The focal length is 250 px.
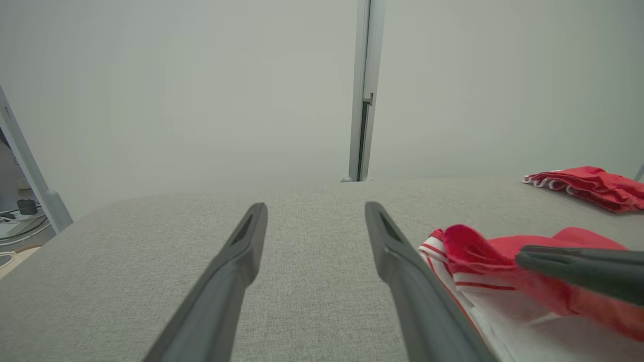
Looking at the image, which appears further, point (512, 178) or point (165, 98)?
point (165, 98)

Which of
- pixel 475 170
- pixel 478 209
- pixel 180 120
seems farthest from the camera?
pixel 475 170

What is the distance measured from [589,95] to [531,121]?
18.4 centimetres

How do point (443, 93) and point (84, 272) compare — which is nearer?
point (84, 272)

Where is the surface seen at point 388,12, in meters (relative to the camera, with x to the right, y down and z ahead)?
(0.165, -0.450, 0.598)

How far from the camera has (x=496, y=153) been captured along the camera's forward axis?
77.7 centimetres

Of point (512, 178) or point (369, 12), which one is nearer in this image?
point (512, 178)

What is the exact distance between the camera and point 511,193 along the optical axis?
427mm

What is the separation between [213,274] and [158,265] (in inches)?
10.29

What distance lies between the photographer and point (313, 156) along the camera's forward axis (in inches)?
30.23

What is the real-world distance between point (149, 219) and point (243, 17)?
1.728 ft

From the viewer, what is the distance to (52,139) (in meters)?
0.67

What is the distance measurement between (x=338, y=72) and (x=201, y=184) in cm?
53.1

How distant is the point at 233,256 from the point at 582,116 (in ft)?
3.59

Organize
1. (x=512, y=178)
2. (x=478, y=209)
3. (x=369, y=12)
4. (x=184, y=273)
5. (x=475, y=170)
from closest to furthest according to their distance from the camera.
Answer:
(x=184, y=273) → (x=478, y=209) → (x=512, y=178) → (x=369, y=12) → (x=475, y=170)

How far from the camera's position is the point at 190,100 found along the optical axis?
665 millimetres

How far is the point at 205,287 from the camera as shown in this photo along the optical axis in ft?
0.21

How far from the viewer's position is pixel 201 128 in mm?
700

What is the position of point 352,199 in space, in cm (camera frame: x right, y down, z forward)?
(5.0, 1.0, 40.4)

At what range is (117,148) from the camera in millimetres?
700

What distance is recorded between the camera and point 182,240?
12.28 inches

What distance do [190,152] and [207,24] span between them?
34.2 cm

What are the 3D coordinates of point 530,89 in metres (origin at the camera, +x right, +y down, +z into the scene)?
(0.604, -0.302, 0.688)
